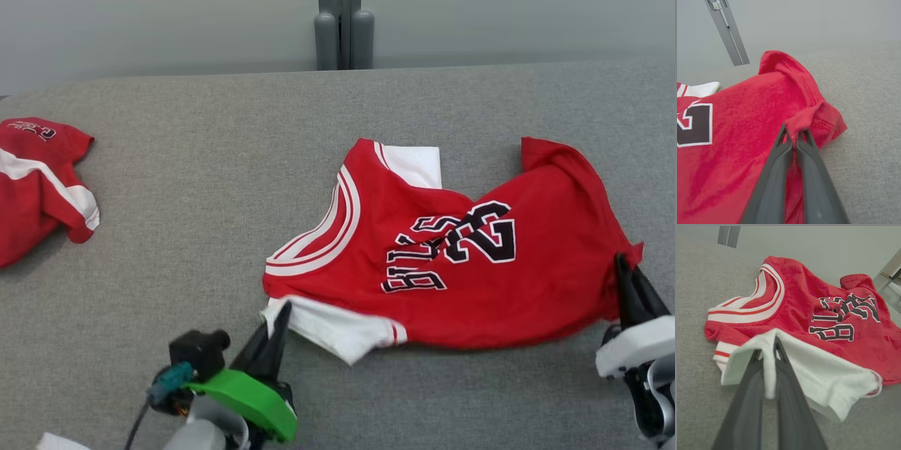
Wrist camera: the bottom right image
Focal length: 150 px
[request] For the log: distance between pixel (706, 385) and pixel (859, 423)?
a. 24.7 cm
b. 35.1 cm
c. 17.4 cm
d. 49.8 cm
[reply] c
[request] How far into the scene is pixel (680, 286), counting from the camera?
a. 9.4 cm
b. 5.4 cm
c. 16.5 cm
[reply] c
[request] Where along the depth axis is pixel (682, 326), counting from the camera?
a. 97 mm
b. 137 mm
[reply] b
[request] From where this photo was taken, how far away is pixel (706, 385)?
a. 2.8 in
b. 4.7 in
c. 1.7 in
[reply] b
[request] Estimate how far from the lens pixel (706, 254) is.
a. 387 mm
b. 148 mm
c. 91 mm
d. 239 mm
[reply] d
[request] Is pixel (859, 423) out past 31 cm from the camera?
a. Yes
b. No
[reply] b
